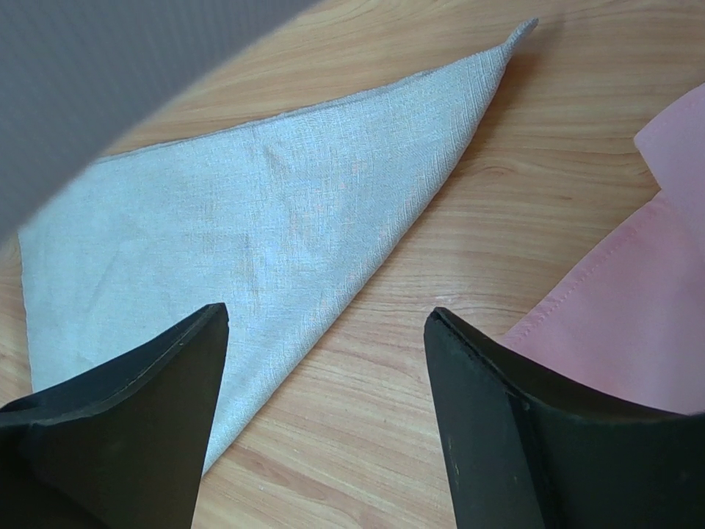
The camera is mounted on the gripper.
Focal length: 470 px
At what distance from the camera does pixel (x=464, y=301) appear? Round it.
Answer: 0.22 m
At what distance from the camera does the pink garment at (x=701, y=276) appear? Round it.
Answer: 0.17 m
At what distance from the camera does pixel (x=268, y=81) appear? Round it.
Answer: 0.27 m
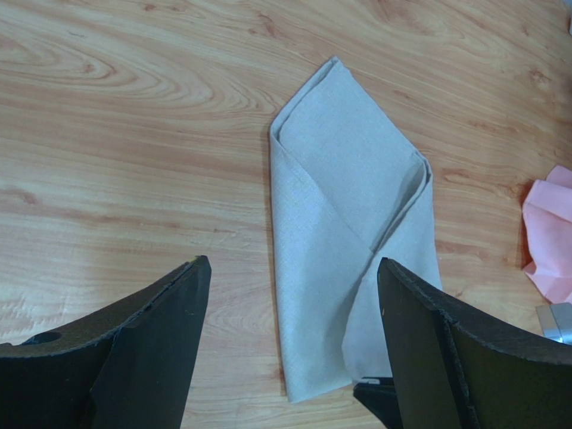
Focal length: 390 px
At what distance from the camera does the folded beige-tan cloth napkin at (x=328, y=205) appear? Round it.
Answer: 0.41 m
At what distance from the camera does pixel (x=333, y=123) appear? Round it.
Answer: 0.42 m
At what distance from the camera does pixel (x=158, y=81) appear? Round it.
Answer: 0.34 m
